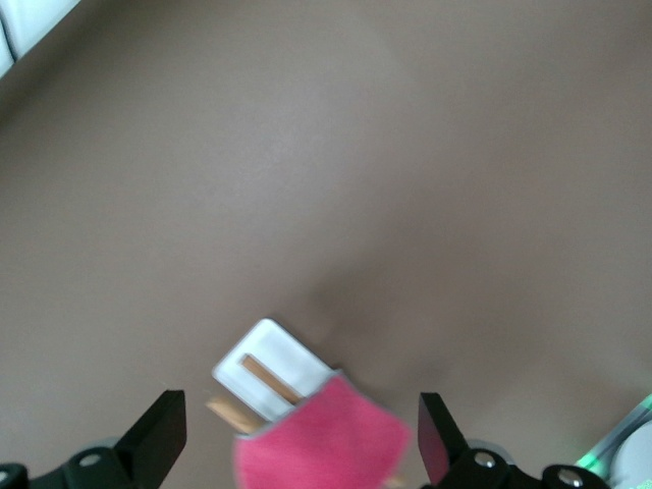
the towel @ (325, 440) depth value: 43 cm.
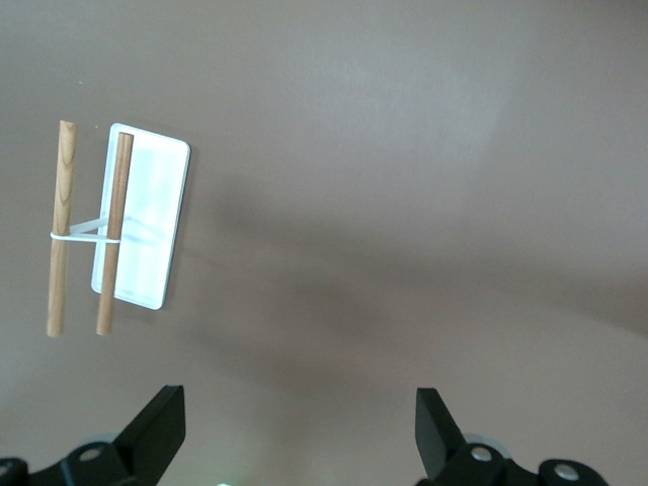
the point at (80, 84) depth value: 50 cm.
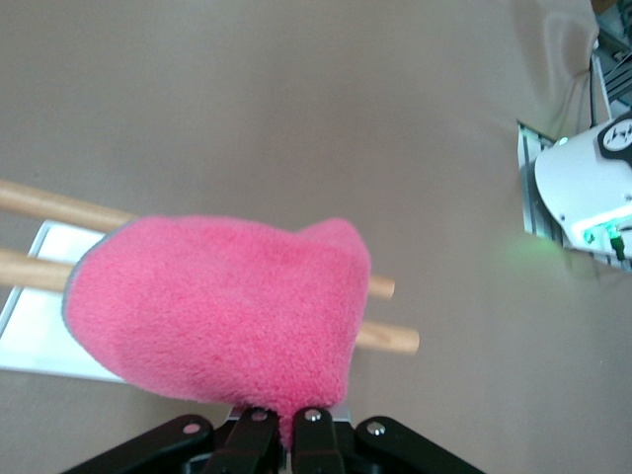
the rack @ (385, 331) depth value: 22 cm.
